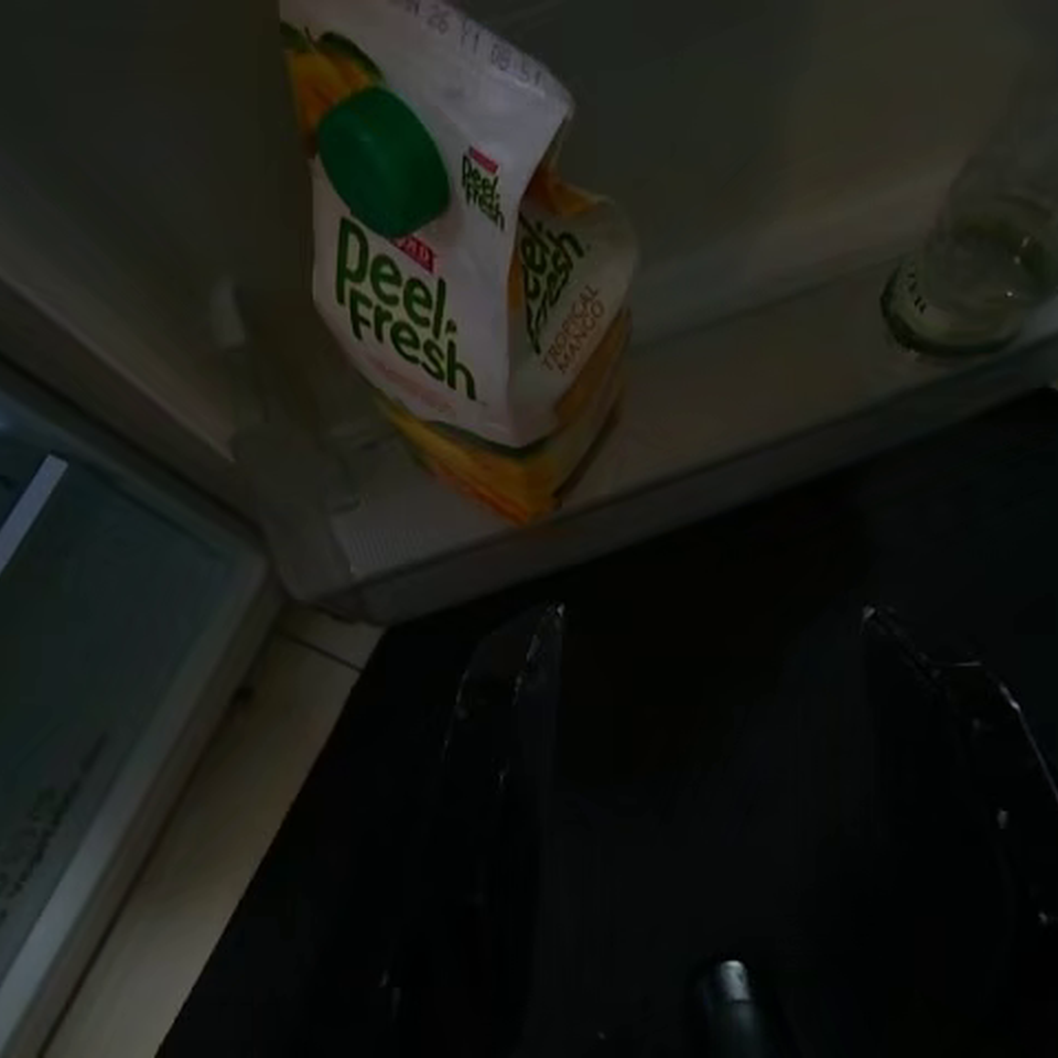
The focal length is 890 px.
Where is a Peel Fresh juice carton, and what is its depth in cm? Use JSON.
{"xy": [459, 289], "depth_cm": 20.7}
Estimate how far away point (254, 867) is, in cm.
62.8
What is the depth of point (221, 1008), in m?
0.60
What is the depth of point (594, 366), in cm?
26.9
